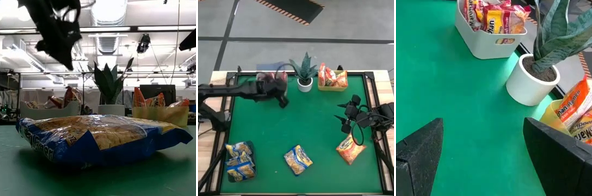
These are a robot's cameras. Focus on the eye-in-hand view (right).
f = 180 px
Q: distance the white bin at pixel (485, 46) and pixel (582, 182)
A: 39.5 cm
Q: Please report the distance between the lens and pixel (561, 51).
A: 31.3 cm
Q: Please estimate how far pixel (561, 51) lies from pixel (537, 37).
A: 5.3 cm
